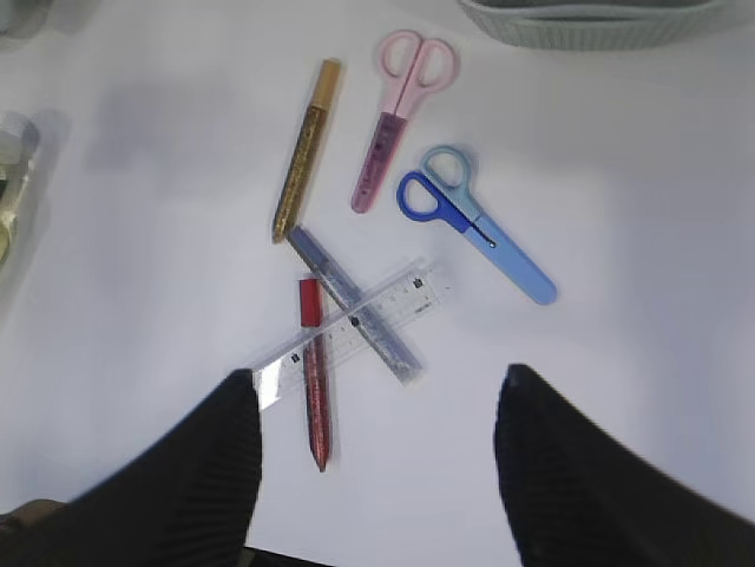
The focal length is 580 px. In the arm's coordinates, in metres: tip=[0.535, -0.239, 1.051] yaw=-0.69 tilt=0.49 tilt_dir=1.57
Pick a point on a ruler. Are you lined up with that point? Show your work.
Ruler: pixel (355, 325)
Spot straight below the gripper: (497, 277)
Gap right in the image ≈ -0.090 m
Gap up in the image ≈ -0.032 m
Image right, in the arm's axes = (cos(yaw), sin(yaw)) = (cos(-0.69), sin(-0.69)) = (0.771, -0.637)
Image up, in the arm's axes = (-sin(yaw), cos(yaw)) = (0.637, 0.771)
Move = gap right * image right + gap up * image up = -0.090 * (0.771, -0.637) + (-0.032) * (0.637, 0.771) = (-0.090, 0.033) m
Target = tip + move = (0.535, -0.239) + (-0.090, 0.033) = (0.445, -0.206) m
Length of the move = sqrt((-0.090)^2 + 0.033^2) = 0.096 m
Lined up (within 0.02 m)? 0.096 >= 0.02, so no
